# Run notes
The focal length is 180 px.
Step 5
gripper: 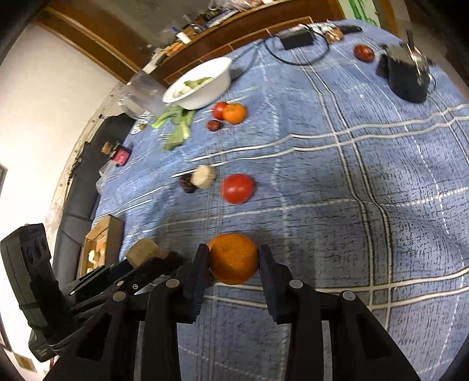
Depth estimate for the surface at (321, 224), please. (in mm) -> 130
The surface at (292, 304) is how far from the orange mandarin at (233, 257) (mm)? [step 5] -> 53
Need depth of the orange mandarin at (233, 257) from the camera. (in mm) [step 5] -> 112
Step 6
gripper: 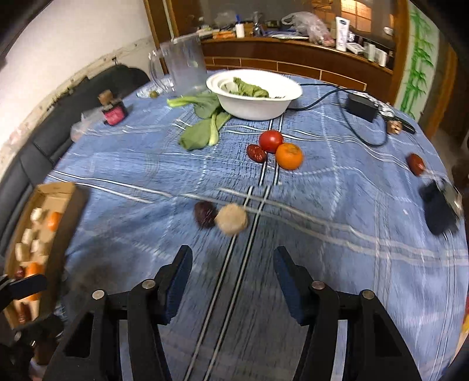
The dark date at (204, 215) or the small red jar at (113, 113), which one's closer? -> dark date
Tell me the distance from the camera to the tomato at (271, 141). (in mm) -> 205
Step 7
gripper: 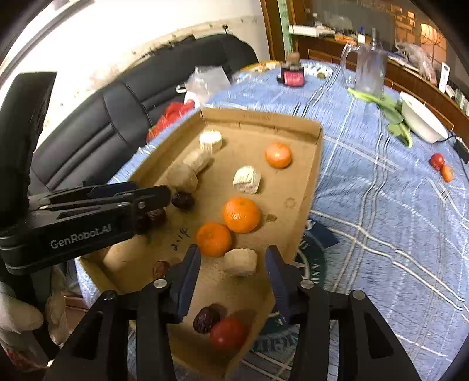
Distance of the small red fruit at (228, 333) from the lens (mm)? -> 111
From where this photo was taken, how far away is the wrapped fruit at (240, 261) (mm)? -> 142
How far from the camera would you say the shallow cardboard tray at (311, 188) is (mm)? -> 170
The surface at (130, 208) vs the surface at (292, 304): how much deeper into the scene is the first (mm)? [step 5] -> 261
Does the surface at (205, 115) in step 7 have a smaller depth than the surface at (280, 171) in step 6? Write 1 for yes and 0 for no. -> 0
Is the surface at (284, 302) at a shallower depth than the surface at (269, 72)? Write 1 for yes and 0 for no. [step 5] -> 1
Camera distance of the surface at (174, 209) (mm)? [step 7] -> 209
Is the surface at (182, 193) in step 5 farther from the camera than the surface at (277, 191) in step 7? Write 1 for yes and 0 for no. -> 1
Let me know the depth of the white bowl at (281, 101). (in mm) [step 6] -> 206
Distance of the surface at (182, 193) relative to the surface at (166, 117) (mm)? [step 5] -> 262
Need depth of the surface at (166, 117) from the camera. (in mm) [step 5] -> 386
